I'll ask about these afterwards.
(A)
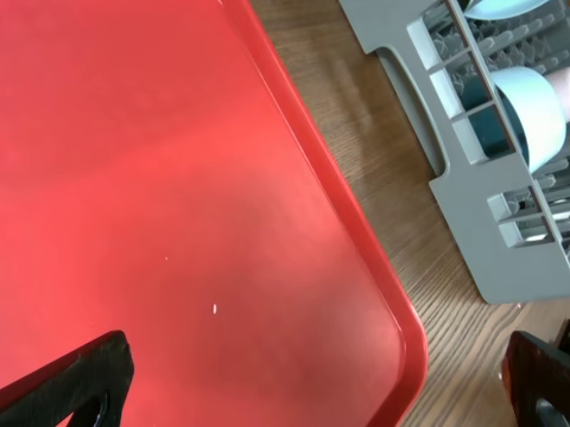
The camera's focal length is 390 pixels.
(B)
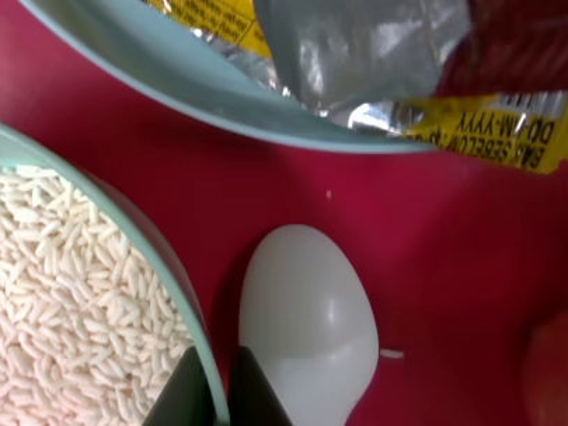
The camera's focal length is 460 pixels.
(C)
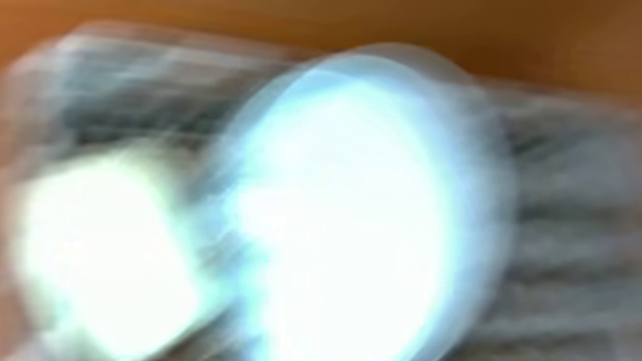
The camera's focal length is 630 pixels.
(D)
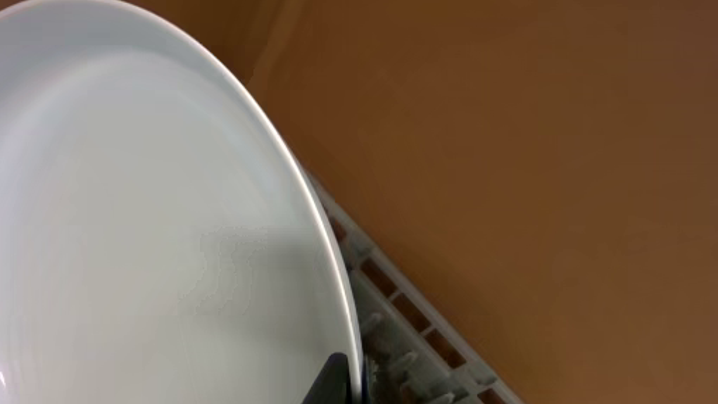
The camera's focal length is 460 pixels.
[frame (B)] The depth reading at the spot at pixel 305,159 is 10.9 centimeters.
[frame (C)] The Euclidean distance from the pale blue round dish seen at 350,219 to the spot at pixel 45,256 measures 16.5 centimeters.
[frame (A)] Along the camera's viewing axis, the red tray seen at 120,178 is 25.0 centimeters out.
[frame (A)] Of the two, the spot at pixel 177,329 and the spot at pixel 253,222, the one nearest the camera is the spot at pixel 177,329.
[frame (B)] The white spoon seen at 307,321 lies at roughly 10.8 centimeters from the camera.
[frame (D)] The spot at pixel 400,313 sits 51.0 centimeters from the camera.
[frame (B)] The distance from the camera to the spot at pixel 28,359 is 9.8 centimeters.
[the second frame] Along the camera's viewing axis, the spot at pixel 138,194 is 10.5 centimeters out.
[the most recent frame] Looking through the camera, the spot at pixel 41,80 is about 13.8 centimeters away.
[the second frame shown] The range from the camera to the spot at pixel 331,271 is 11.0 centimeters.
